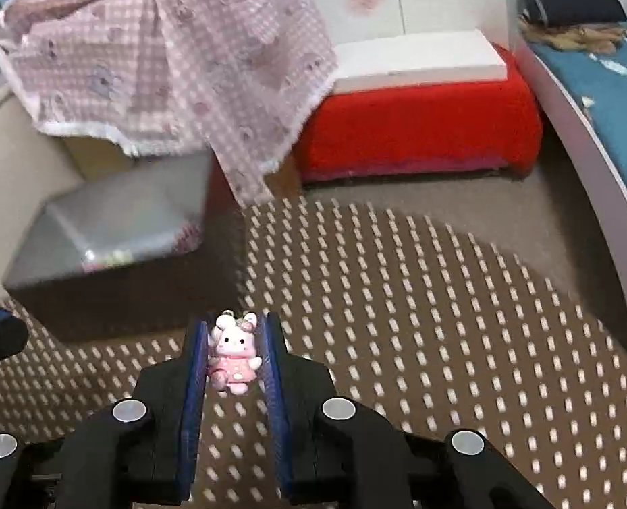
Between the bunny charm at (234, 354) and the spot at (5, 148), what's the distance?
91.4 centimetres
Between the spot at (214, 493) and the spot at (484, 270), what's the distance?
19.0 centimetres
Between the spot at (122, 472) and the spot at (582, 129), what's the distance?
104.0 centimetres
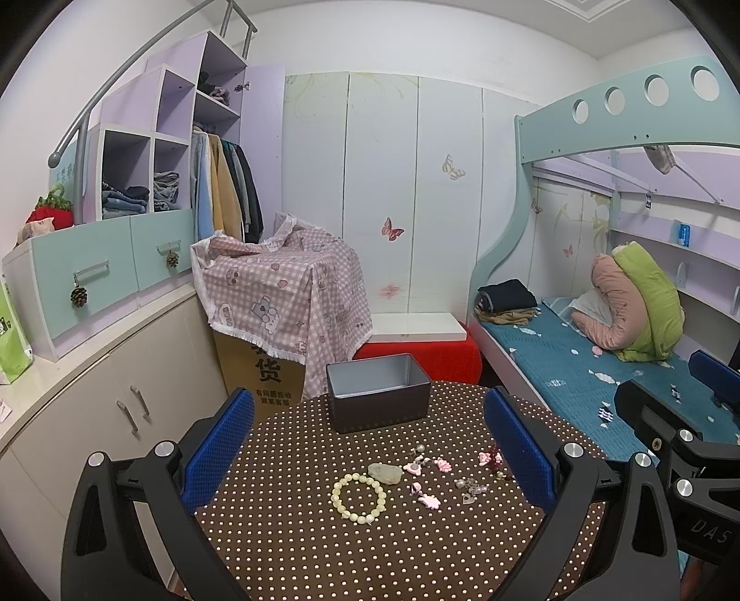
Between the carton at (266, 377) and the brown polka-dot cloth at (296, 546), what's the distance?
89.5 centimetres
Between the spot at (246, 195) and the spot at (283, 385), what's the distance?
93.2 centimetres
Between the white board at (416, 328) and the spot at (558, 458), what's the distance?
147.3 centimetres
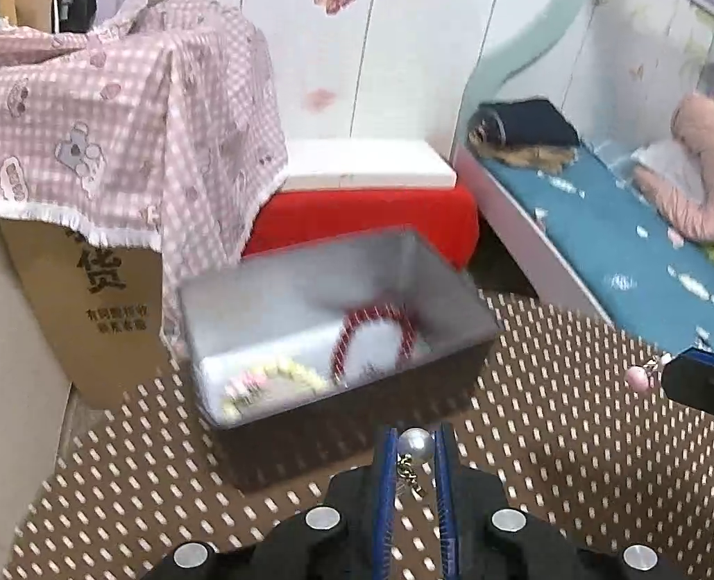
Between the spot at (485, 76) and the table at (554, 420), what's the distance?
140.9 centimetres
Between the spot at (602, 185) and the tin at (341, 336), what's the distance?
137.5 centimetres
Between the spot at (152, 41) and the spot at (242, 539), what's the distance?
67.6 centimetres
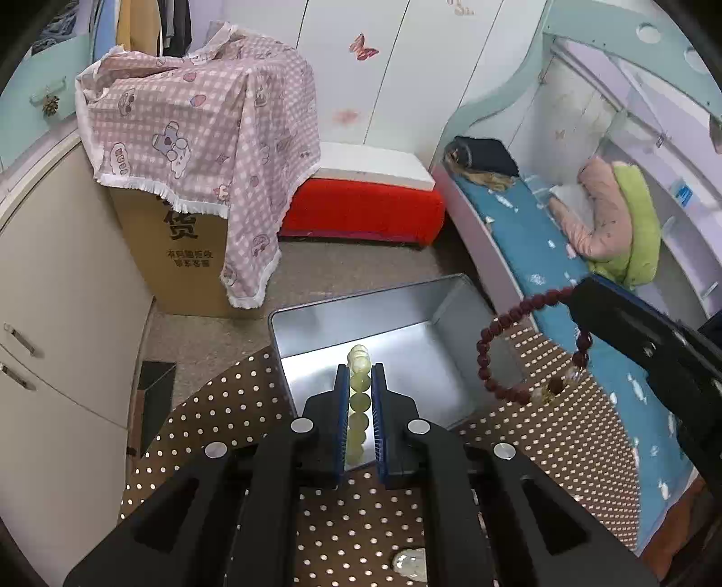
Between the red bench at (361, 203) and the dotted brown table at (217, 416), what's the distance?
107.0 centimetres
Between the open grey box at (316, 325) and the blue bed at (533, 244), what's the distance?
108.9 centimetres
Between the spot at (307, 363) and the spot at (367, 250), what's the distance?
116.2 centimetres
